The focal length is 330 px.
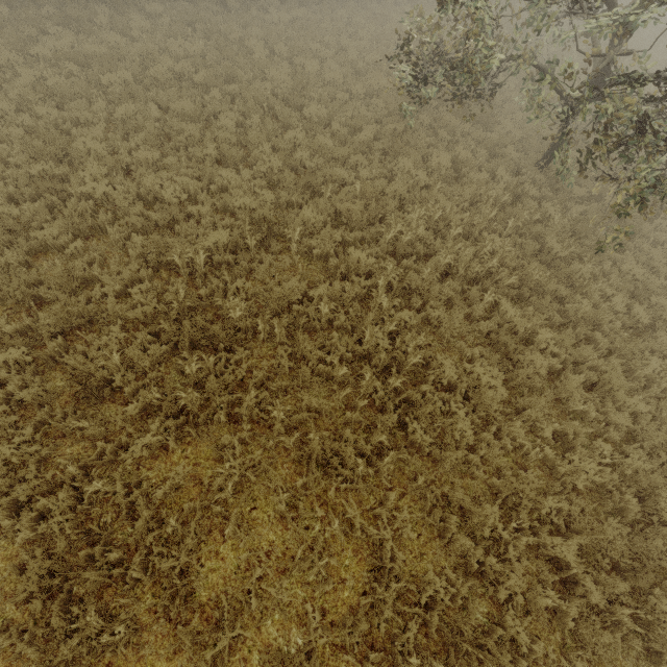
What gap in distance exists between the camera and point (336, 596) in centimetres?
443

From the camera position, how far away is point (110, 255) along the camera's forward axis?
22.6ft

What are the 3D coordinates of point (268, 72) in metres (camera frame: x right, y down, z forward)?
(-2.28, -9.15, 11.69)

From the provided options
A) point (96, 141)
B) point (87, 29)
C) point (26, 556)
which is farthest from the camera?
point (87, 29)

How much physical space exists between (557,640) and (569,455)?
252 cm

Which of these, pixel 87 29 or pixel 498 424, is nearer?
pixel 498 424

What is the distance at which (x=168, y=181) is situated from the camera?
303 inches

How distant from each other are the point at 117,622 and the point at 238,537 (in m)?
1.47

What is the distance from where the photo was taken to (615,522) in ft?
17.6

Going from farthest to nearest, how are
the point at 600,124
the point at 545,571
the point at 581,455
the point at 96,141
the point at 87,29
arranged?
the point at 87,29
the point at 96,141
the point at 600,124
the point at 581,455
the point at 545,571

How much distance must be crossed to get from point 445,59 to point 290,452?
11175mm

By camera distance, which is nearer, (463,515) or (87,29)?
(463,515)

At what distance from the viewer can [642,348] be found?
7152 mm

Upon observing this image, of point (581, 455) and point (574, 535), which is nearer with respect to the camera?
point (574, 535)

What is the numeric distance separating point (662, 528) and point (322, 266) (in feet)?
24.8

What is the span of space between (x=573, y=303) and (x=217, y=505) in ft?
28.1

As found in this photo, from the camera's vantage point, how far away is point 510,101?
45.0 ft

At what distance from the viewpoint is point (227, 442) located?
5.02m

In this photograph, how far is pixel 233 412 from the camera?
5.54m

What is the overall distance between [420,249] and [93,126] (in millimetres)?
9074

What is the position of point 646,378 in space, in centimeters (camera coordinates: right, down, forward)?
(644, 93, 686)

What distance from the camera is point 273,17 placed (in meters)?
14.2

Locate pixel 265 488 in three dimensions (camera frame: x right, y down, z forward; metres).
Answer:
(-1.02, 2.32, 5.00)
